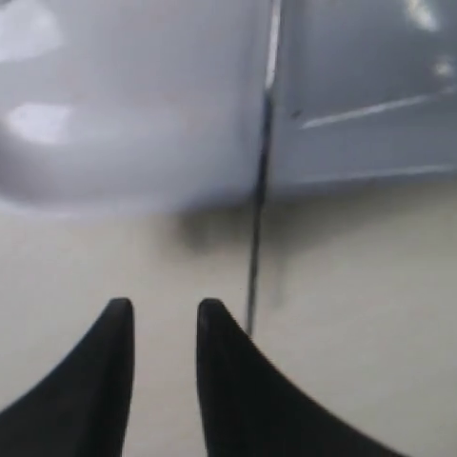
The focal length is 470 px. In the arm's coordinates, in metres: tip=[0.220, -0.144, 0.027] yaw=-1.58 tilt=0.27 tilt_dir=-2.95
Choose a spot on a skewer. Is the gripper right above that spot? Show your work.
Skewer: at (258, 190)
Spot straight below the gripper: (162, 256)
Offset right in the picture ≈ 0.027 m
Offset up in the picture ≈ 0.023 m
Picture right, in the arm's axes = (cos(yaw), sin(yaw)) = (cos(-1.58), sin(-1.58)) = (-0.009, -1.000)
Picture up, in the arm's axes = (-sin(yaw), cos(yaw)) = (1.000, -0.009)
Move = offset right × picture right + offset up × picture up = 0.027 × (-0.009, -1.000) + 0.023 × (1.000, -0.009) = (0.023, -0.027) m
New position = tip + move = (0.220, -0.144) + (0.023, -0.027) = (0.243, -0.171) m
Length of the move = √(0.023² + (-0.027)²) = 0.035 m
Lined up (within 0.02 m)? 0.035 ≥ 0.02, so no
